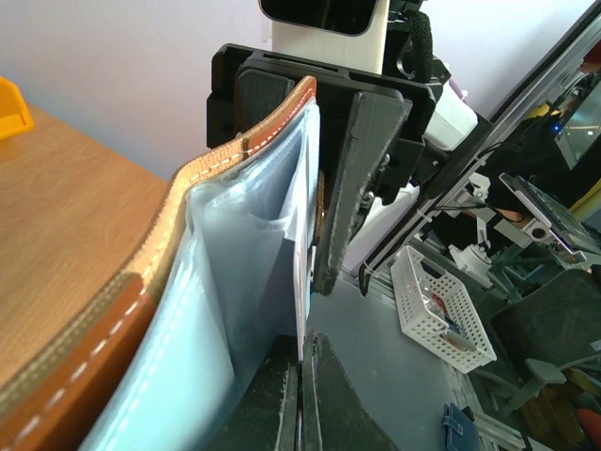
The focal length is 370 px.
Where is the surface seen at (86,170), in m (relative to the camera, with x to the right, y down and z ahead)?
(-0.365, -0.091, 0.632)

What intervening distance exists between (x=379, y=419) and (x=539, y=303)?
161.6 centimetres

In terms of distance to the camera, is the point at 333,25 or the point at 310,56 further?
the point at 310,56

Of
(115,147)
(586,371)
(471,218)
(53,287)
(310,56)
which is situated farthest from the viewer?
(586,371)

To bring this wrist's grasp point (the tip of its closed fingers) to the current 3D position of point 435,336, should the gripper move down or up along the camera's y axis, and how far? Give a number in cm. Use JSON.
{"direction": "down", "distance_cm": 20.9}

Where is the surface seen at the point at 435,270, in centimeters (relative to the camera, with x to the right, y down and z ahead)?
(38.8, 13.3, 103.3)

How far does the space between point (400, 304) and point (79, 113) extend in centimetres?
79.9

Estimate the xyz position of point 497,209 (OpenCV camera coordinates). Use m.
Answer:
(0.416, -0.027, 0.760)

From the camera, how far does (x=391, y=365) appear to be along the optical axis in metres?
0.699

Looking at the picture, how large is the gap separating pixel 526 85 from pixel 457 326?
532 millimetres

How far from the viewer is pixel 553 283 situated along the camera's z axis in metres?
1.799

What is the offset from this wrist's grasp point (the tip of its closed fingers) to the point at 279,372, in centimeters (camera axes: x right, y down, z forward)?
(-0.4, -0.5, -2.5)

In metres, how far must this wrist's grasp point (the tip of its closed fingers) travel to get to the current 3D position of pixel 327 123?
0.100

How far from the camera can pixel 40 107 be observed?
2.342ft

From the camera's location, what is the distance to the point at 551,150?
66.6cm

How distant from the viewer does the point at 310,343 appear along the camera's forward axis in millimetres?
84

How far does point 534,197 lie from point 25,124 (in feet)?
2.790

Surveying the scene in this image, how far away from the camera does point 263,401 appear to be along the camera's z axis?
6.0cm

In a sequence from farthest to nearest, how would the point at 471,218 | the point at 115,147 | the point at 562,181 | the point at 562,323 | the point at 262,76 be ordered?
the point at 562,323
the point at 471,218
the point at 562,181
the point at 115,147
the point at 262,76

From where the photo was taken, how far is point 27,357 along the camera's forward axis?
1.217ft

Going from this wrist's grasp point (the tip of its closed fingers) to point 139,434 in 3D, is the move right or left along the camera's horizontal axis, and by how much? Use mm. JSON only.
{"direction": "left", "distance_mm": 22}

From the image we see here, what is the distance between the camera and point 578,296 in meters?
1.666

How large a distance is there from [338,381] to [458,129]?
41.5 cm

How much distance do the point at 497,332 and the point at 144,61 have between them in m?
1.988

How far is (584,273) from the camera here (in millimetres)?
1706

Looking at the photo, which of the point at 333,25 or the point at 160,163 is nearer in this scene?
the point at 333,25

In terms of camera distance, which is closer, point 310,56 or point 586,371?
point 310,56
